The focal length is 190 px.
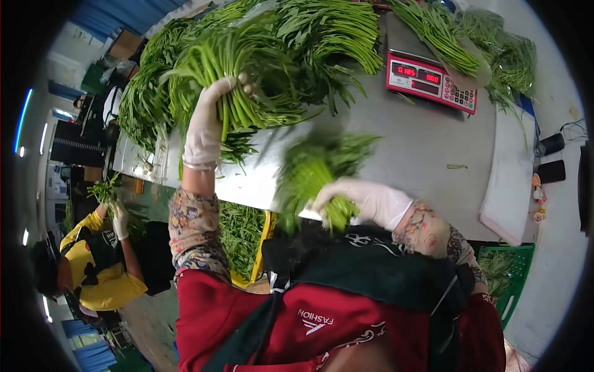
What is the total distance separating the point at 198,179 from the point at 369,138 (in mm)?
402

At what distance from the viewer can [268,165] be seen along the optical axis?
52.1 centimetres

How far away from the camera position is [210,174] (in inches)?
10.79

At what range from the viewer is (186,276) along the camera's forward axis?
0.717 ft

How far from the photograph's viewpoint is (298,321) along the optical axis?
16.5cm

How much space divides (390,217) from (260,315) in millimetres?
217

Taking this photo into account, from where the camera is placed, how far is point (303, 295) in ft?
0.626

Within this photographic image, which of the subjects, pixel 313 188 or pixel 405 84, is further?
pixel 405 84

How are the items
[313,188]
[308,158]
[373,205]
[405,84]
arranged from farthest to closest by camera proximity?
[405,84] → [308,158] → [313,188] → [373,205]

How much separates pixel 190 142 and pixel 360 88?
0.469m

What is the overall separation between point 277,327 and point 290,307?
2.8cm

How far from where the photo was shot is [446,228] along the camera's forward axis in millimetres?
225

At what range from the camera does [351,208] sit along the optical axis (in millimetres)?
286

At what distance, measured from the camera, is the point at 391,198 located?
0.251m

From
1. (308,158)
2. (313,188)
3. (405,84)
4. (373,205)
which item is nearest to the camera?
(373,205)

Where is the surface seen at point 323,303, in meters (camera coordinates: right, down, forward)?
(0.023, 0.124, 0.179)

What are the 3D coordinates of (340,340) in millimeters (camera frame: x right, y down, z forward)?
(37, 147, 138)

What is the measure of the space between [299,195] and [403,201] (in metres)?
0.179

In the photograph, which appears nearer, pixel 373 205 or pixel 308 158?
pixel 373 205

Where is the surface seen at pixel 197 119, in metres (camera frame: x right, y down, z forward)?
(-0.145, -0.095, 0.220)

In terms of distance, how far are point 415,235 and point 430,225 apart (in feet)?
0.090

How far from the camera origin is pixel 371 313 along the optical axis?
15.6cm
